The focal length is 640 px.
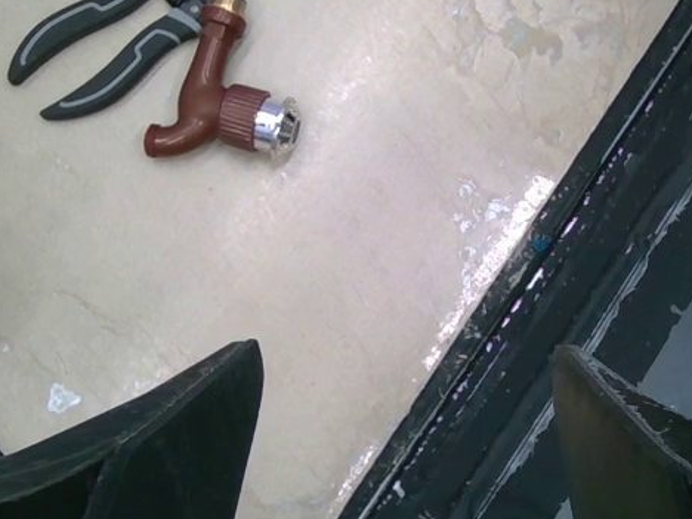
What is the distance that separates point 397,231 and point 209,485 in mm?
319

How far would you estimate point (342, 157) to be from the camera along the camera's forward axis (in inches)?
16.60

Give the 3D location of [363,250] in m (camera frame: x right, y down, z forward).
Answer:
(0.013, -0.006, 0.423)

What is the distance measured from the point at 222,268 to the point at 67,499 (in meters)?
0.339

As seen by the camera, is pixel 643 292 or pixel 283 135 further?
pixel 643 292

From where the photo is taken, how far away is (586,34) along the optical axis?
1.463 ft

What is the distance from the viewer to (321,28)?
1.383 feet

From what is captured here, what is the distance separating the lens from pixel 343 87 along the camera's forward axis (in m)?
0.423

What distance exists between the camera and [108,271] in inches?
15.87

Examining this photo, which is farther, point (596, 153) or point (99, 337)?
point (596, 153)

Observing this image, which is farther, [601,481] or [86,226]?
[86,226]

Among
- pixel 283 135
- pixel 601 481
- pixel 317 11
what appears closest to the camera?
pixel 601 481

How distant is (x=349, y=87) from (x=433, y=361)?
191mm

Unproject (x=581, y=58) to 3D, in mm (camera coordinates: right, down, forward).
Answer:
(173, -148, 445)

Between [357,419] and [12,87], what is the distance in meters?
0.287

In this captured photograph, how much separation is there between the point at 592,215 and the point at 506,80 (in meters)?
0.114

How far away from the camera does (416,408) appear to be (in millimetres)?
425

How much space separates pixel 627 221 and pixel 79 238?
0.364 m

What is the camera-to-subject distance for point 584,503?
11.1 cm

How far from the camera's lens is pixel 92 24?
39.6 cm

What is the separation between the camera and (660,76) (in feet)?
1.473

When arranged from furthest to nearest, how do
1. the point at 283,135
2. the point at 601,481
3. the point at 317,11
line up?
the point at 317,11
the point at 283,135
the point at 601,481

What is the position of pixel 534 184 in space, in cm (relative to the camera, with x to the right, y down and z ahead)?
(13.4, -5.4, 43.9)
